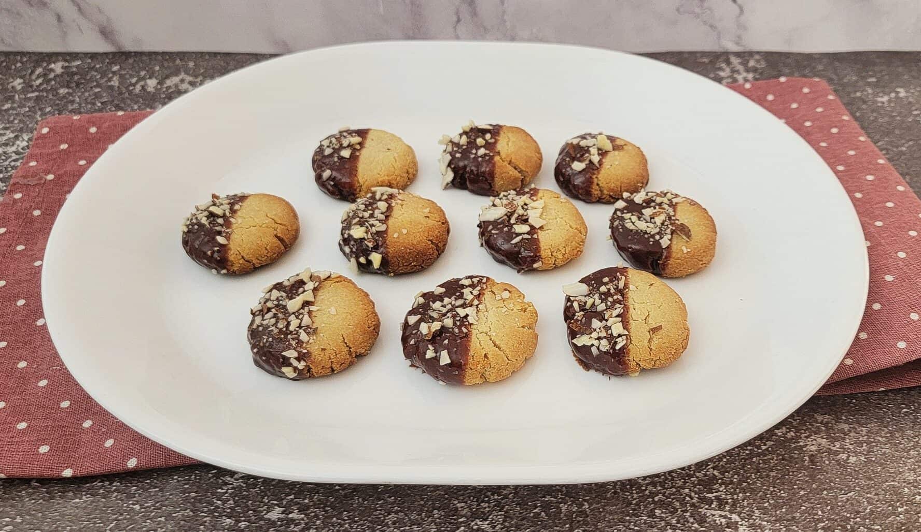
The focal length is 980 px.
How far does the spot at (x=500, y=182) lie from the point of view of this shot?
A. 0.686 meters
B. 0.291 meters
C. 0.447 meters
C
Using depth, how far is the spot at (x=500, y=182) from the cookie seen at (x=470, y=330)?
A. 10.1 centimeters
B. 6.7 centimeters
A
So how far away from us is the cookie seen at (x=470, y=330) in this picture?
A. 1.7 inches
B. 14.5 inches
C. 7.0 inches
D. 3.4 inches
B
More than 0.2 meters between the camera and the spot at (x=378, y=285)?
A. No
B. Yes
B
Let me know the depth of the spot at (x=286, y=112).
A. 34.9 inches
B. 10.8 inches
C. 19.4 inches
C
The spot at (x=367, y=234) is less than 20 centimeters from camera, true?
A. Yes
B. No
B
